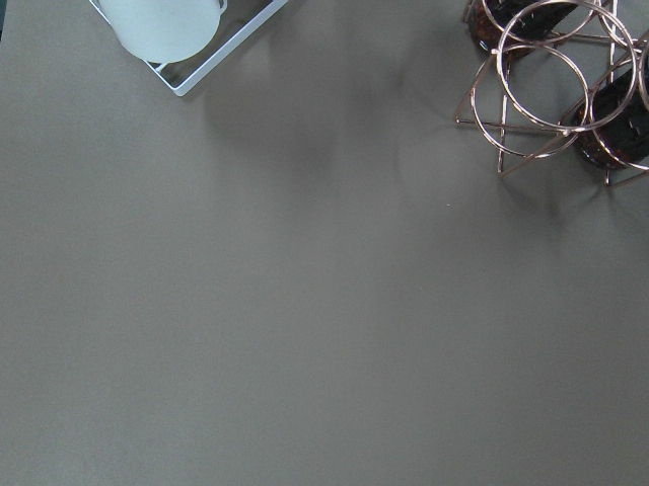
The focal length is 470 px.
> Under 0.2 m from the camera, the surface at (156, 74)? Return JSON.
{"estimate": false}
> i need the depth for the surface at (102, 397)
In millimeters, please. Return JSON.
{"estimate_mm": 401}
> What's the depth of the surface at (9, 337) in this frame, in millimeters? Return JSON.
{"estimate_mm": 409}
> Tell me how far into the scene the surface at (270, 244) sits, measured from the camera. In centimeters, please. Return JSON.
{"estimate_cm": 40.9}
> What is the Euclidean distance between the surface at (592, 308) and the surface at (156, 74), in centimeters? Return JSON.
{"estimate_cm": 43.0}
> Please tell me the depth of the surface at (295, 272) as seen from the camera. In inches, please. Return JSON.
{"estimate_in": 16.0}
